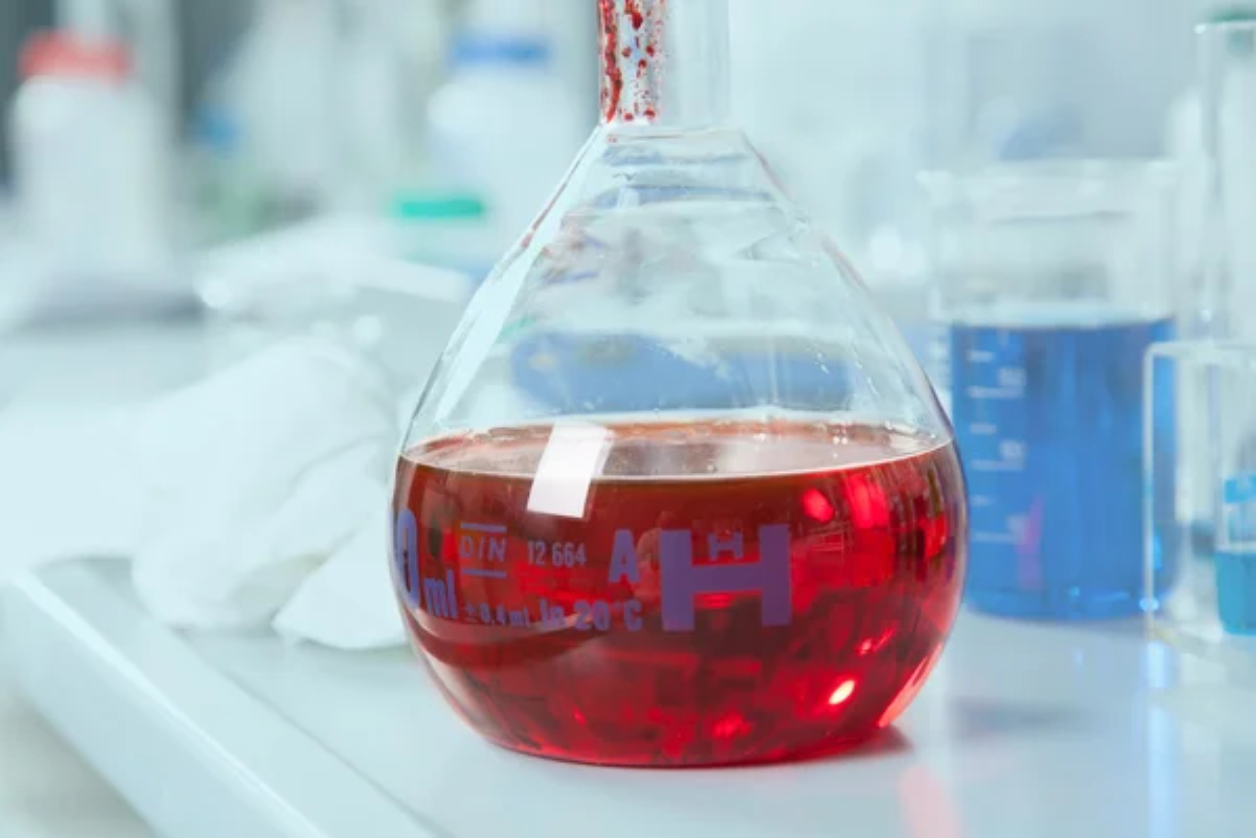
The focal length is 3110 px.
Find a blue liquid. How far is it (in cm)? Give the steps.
Position in the image: (1053, 464)
Opposite edges: (1049, 325), (1058, 619)
Apparent size = √((1058 − 1049)² + (619 − 325)²) = 294 px
True size ≈ 8.1 cm
Depth = focal length × true size / apparent size = 3110 × 8.1 / 294 = 85.7 cm
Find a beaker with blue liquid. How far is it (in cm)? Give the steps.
Position in the image: (1053, 376)
Opposite edges: (1053, 619), (1058, 162)
Apparent size = √((1058 − 1053)² + (619 − 162)²) = 457 px
True size ≈ 12.8 cm
Depth = focal length × true size / apparent size = 3110 × 12.8 / 457 = 87.1 cm
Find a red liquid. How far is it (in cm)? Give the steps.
Position in the image: (675, 589)
Opposite edges: (398, 589), (959, 581)
Apparent size = √((959 − 398)² + (589 − 581)²) = 561 px
True size ≈ 13.0 cm
Depth = focal length × true size / apparent size = 3110 × 13.0 / 561 = 72.1 cm
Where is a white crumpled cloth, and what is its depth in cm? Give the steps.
Position in the image: (271, 499)
Opposite edges: (271, 348), (281, 633)
Apparent size = √((281 − 271)² + (633 − 348)²) = 285 px
True size ≈ 8.0 cm
Depth = focal length × true size / apparent size = 3110 × 8.0 / 285 = 87.3 cm
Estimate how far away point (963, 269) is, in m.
0.95
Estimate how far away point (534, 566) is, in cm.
71.7
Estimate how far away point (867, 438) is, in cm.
74.4
